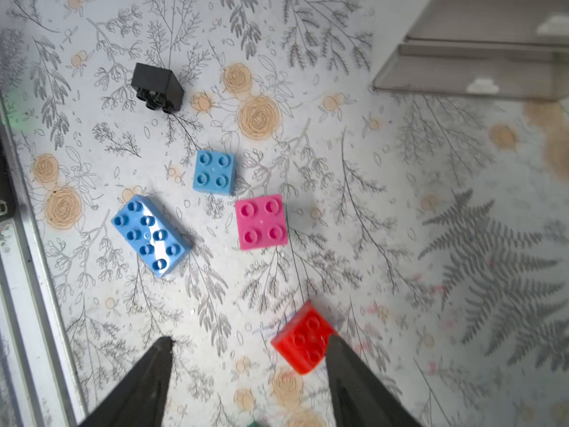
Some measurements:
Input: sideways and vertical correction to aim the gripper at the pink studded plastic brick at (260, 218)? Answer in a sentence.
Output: To line the gripper up with the pink studded plastic brick at (260, 218), it should move 6 millimetres right and 15 millimetres up.
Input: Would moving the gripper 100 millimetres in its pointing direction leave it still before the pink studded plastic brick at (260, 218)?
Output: No.
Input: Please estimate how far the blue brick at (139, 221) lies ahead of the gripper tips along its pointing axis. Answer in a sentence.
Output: The forward distance from the fingertips along the gripper's axis to the blue brick at (139, 221) is 112 millimetres.
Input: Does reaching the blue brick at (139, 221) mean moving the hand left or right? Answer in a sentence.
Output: Horizontally, the blue brick at (139, 221) is offset from the gripper to the left.
